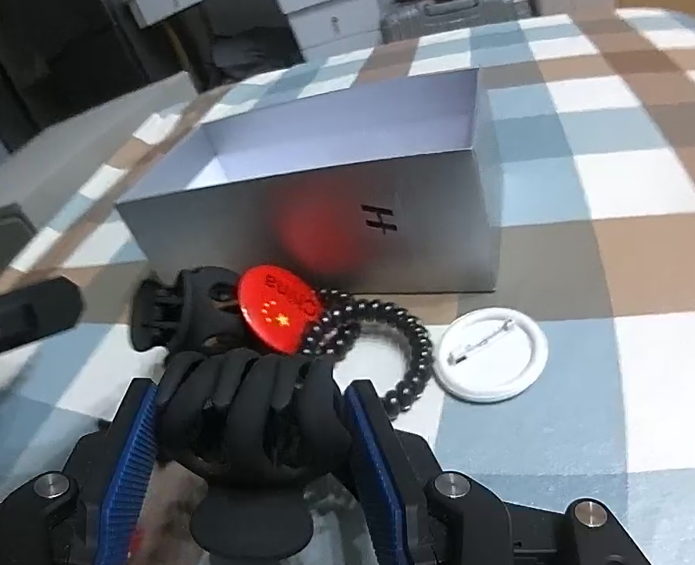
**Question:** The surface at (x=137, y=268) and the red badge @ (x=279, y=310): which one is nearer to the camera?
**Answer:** red badge @ (x=279, y=310)

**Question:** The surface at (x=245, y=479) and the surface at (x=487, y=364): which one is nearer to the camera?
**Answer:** surface at (x=245, y=479)

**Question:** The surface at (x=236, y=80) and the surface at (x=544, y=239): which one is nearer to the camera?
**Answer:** surface at (x=544, y=239)

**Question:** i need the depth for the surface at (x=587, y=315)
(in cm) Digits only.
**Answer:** 17

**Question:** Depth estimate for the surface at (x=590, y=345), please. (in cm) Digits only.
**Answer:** 16

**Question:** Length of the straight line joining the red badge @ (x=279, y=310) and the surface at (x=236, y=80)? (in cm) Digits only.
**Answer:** 200

